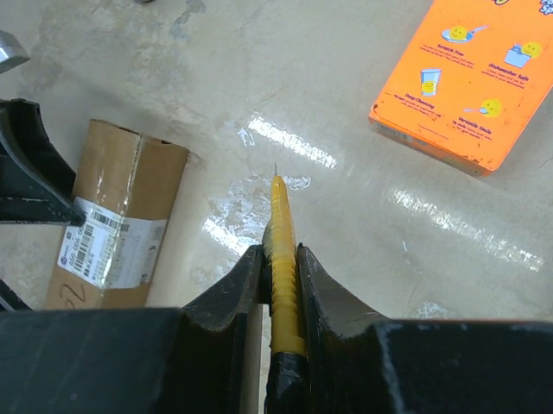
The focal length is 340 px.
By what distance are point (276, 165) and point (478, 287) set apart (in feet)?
0.699

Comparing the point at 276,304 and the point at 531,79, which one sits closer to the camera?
the point at 276,304

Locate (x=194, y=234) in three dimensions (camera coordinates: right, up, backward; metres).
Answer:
(-0.098, -0.024, -0.377)

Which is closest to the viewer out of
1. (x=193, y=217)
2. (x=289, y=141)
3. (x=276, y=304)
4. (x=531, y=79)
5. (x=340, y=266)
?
(x=276, y=304)

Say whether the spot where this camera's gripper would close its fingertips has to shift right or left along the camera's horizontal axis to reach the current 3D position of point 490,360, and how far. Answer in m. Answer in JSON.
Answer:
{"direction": "right", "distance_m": 0.021}

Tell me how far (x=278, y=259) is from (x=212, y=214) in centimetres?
25.9

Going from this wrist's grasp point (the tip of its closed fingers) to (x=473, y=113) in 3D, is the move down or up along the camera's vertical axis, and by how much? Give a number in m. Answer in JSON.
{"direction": "up", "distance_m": 0.090}

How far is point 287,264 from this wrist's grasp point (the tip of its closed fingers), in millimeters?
28

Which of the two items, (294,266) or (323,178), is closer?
(294,266)

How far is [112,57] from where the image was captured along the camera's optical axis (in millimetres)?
429

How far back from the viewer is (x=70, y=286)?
1.132 feet

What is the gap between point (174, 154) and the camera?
350 mm

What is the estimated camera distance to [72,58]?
45.5cm

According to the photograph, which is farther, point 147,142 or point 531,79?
point 147,142

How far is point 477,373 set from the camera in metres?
0.030

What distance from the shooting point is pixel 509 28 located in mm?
241

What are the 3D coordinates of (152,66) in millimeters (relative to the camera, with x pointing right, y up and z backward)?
(-158, 175, -406)

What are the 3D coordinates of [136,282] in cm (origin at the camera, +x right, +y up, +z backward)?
(-15.8, -7.5, -36.2)

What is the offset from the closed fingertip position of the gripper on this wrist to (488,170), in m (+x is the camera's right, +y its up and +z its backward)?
(0.150, 0.048, -0.095)

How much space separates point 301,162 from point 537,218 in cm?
20.4

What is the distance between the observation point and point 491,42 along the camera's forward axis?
245 mm

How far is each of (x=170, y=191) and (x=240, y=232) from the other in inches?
3.45

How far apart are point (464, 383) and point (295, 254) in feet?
0.342

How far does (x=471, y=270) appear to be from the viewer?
0.925 ft

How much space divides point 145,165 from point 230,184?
87 millimetres

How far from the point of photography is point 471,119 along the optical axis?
0.809ft

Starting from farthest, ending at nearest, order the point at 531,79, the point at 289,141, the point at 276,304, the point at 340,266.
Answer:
the point at 289,141, the point at 340,266, the point at 531,79, the point at 276,304
